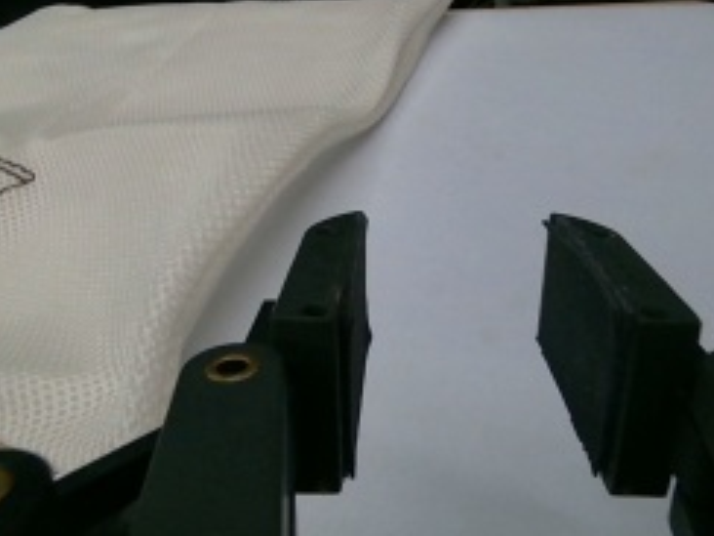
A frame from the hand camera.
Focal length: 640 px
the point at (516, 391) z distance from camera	20.8 centimeters
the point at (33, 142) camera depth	35.9 centimeters
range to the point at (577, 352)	8.8 centimeters
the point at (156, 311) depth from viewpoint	21.8 centimeters
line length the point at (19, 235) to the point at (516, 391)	25.1 centimeters
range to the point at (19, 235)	32.1 centimeters
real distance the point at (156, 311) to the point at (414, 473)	10.0 centimeters
